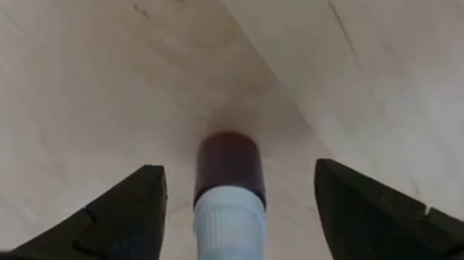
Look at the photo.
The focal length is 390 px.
what's the side-to-side gap from the fingers to the white cap near (229, 204)
Give it in cm. Left: 0.4 cm
